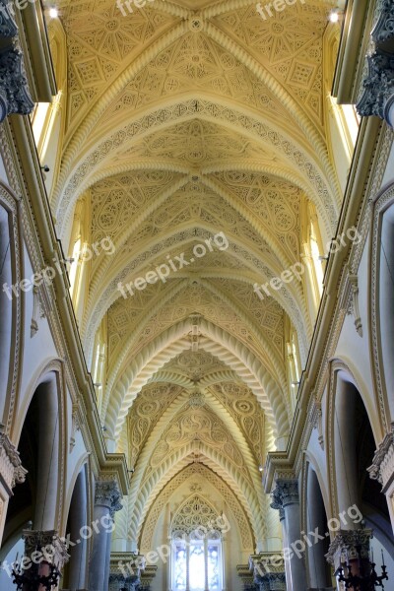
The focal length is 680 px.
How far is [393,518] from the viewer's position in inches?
316

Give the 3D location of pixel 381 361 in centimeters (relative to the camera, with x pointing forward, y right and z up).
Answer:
(880, 240, -85)

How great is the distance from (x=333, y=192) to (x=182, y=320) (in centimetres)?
771

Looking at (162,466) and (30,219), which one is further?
(162,466)

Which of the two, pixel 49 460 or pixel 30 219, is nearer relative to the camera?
pixel 30 219

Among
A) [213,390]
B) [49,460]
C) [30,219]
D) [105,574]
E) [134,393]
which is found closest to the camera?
[30,219]

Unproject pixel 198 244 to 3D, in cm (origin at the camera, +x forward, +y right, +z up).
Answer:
(1681, 4, 126)

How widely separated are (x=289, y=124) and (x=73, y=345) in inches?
228

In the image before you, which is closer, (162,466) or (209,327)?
(209,327)

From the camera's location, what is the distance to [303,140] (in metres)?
12.7

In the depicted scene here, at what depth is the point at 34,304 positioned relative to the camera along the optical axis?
31.7ft

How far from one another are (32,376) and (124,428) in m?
12.6

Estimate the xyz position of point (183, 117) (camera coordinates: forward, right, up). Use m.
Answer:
(13.87, -0.27, 3.64)

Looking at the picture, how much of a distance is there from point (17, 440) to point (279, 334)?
10094mm

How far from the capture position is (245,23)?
40.9 feet

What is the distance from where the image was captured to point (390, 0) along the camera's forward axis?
21.5ft

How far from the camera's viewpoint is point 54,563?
35.8 ft

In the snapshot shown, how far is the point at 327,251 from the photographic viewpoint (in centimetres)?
1216

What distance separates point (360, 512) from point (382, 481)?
2.95 meters

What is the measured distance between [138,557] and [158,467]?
11.9 feet

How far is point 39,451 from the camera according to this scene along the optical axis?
1150 cm

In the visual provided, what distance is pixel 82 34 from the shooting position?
40.4 feet

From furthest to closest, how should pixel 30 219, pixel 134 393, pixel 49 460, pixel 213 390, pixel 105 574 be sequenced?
pixel 213 390 > pixel 134 393 > pixel 105 574 > pixel 49 460 > pixel 30 219
